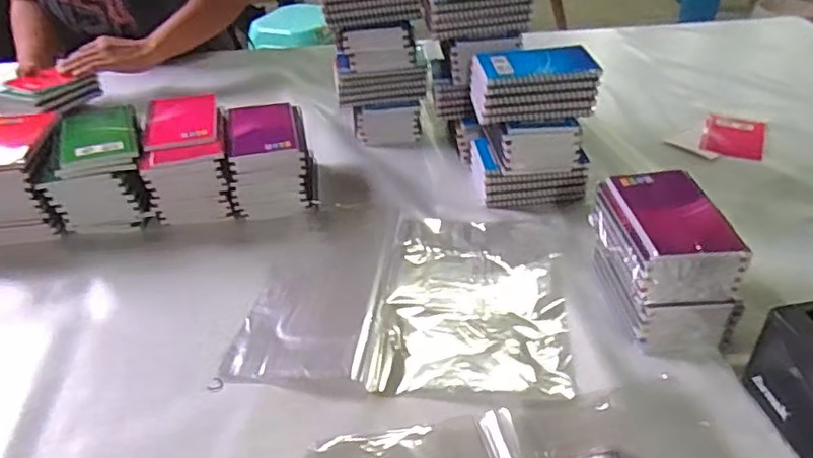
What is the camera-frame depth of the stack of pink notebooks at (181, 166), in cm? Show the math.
Edge pixels: (187, 96), (187, 224)
True span across the line of sight: about 16.3 cm
Span in pixels = 224 - 96 = 128 px
Focal length: about 610 px
Distance = focal length * true span / span in pixels = 610 * 16.3 / 128 = 77.7 cm
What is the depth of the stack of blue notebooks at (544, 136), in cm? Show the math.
Edge pixels: (536, 48), (536, 206)
True span across the line of sight: about 19.3 cm
Span in pixels = 206 - 48 = 158 px
Distance = focal length * true span / span in pixels = 610 * 19.3 / 158 = 74.5 cm
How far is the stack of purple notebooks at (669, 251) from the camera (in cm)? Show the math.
Edge pixels: (669, 170), (669, 355)
True span across the line of sight: about 17.7 cm
Span in pixels = 355 - 170 = 185 px
Distance = focal length * true span / span in pixels = 610 * 17.7 / 185 = 58.4 cm
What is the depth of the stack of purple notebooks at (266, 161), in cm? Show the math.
Edge pixels: (273, 103), (273, 218)
True span across the line of sight: about 14.8 cm
Span in pixels = 218 - 103 = 115 px
Distance = focal length * true span / span in pixels = 610 * 14.8 / 115 = 78.5 cm
